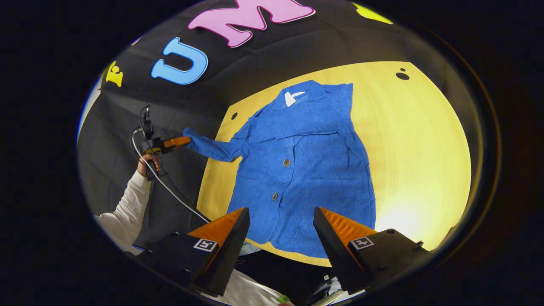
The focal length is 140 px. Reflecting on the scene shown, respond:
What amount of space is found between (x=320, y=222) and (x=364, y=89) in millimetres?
444

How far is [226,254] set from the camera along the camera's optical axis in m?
0.064

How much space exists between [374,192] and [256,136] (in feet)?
1.437

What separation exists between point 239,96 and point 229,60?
325 mm

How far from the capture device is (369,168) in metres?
0.231

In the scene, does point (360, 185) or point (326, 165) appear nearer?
point (360, 185)

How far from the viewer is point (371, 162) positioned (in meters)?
0.242

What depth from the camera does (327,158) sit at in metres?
0.311

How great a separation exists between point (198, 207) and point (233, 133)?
535mm

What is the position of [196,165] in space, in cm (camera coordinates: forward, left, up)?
(106.1, 67.2, -8.7)

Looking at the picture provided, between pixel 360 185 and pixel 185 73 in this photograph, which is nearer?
pixel 360 185

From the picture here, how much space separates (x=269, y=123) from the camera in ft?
1.646

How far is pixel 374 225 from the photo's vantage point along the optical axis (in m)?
0.177

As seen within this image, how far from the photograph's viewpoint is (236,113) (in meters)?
0.760

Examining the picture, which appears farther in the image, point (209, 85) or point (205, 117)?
point (205, 117)

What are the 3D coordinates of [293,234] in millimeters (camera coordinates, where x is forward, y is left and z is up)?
(278, -50, -215)

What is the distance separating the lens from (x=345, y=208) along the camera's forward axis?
235 mm
